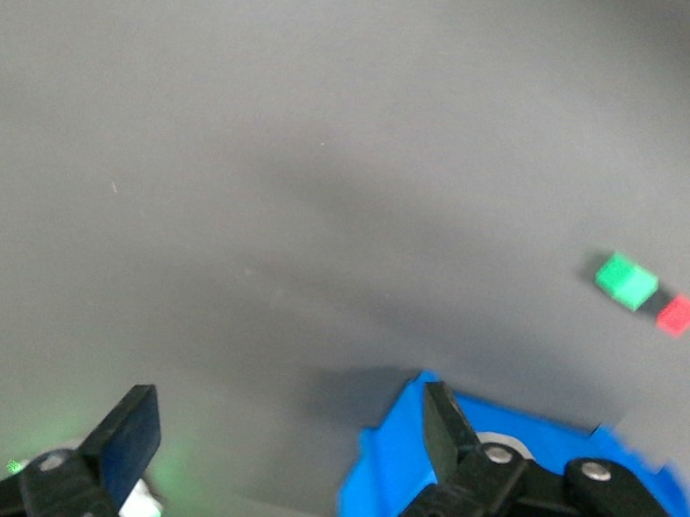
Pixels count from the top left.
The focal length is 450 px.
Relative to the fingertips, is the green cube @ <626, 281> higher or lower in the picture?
In the picture, the green cube @ <626, 281> appears higher than the fingertips.

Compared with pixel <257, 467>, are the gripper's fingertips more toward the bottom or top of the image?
The gripper's fingertips are nearer the top of the image than pixel <257, 467>.

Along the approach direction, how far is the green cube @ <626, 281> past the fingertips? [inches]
12.0 in ahead.

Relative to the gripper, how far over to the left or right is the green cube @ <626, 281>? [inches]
Best guess: 13.0 in right.

